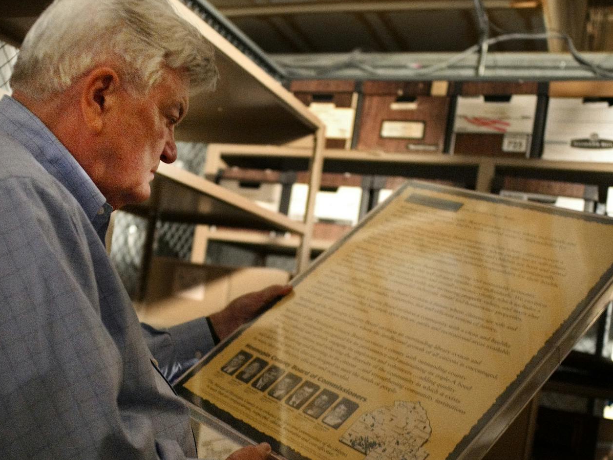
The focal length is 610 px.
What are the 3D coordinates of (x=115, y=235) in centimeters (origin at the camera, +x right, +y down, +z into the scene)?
(-86, 2, 275)

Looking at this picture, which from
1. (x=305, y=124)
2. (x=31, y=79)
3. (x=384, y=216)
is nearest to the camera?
(x=31, y=79)

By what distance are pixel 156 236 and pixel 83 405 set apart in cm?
236

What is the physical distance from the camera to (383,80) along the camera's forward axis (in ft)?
8.73

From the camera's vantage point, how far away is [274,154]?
263 cm

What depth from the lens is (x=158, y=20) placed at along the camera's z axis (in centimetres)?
78

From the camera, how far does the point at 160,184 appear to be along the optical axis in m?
1.54

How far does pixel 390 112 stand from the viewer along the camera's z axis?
2.64m

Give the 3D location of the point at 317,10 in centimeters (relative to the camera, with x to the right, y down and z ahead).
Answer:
(6, -114, 318)

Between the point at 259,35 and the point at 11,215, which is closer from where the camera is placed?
the point at 11,215

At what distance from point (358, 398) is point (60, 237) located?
0.46 m

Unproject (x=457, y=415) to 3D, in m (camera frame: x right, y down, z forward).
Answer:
(0.20, 0.24, 0.79)

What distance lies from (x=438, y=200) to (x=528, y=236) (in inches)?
8.3

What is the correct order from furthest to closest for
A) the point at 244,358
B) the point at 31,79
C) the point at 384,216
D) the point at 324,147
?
1. the point at 324,147
2. the point at 384,216
3. the point at 244,358
4. the point at 31,79

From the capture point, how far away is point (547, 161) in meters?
2.32

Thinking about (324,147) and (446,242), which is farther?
(324,147)

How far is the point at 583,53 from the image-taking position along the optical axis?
2840 millimetres

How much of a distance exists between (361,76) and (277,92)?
1.35m

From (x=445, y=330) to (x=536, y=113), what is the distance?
1.76 meters

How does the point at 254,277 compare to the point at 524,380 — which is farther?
the point at 254,277

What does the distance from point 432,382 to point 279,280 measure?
1.45 m

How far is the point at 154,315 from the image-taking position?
2266mm

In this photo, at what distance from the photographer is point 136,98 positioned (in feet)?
2.57
